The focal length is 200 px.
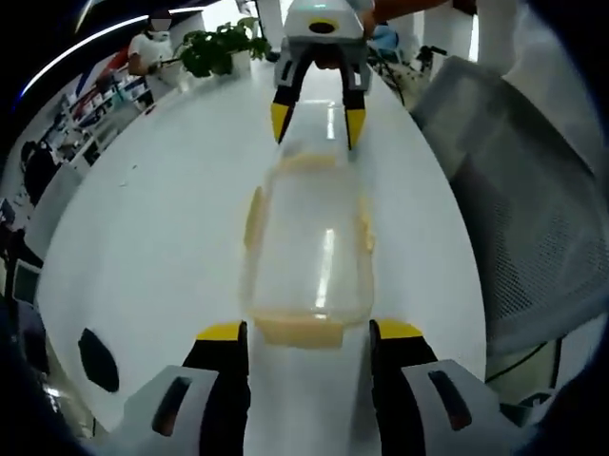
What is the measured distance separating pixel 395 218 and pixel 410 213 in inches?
0.83

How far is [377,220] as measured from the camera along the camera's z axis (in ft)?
0.636

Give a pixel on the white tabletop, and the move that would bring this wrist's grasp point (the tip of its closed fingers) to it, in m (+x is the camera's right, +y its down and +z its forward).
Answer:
[152,228], offset (-0.209, -0.051, 0.088)

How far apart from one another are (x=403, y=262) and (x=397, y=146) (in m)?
0.182

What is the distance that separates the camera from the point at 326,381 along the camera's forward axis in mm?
120

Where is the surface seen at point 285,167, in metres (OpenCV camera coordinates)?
(-0.030, -0.077, 0.245)

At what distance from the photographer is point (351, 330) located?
14.1 cm

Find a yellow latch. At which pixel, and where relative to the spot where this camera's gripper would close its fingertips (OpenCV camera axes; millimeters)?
(303, 332), offset (-2, 30, 19)

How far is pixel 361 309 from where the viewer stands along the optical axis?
15.0 cm

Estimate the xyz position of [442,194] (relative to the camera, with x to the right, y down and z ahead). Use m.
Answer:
(0.163, -0.043, 0.207)

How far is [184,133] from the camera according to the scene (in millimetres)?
354

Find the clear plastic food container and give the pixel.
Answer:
[306, 249]

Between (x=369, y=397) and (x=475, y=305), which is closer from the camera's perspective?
(x=369, y=397)

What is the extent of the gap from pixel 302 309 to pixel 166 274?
0.502 feet

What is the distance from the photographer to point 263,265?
0.579ft

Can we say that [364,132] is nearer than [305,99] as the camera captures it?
Yes

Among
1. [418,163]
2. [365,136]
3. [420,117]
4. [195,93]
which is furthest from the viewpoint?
[195,93]

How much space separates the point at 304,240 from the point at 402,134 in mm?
245

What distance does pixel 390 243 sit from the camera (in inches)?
7.06

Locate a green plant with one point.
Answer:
(221, 49)

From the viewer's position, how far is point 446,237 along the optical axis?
0.176 metres
